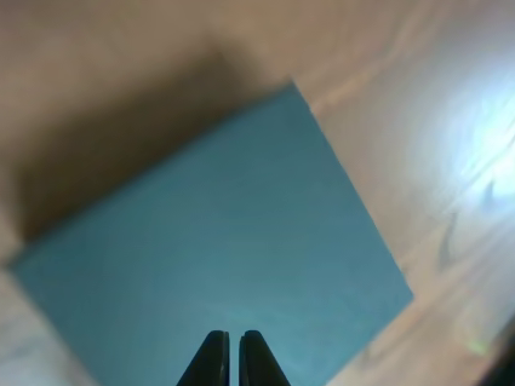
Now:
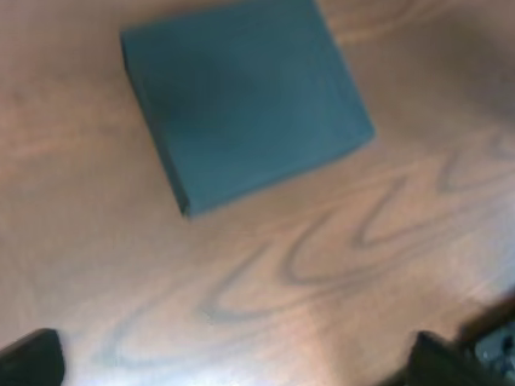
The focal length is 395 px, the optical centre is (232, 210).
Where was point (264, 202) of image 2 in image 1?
hidden
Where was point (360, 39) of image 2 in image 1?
[346, 95]
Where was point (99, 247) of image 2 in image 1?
out of view
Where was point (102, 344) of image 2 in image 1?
out of view
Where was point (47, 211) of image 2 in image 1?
out of view
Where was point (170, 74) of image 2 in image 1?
[122, 318]
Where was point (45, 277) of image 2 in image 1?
out of view
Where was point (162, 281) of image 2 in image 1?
out of view
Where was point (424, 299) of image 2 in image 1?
out of view
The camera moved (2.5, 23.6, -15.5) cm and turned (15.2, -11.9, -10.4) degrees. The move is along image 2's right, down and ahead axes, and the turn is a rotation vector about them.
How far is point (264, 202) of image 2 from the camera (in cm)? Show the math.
In image 1: hidden, so can't triangulate
Depth: about 44.8 cm
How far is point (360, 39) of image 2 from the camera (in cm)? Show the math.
In image 1: (346, 95)
Lens distortion: small
Without the rotation = (346, 95) rotated by (-15.2, 11.9, 10.4) degrees = (447, 229)
Shift in y = 229 - 39 = 190 px
Pixels from centre = 229 - 210 = 19 px
Depth = (focal length * move down - pixels from centre * move ahead) / shift = (395 * 23.6 - 19 * (-15.5)) / 190 = (9322 - (-294.5)) / 190 = 9616.5 / 190 = 50.6 cm
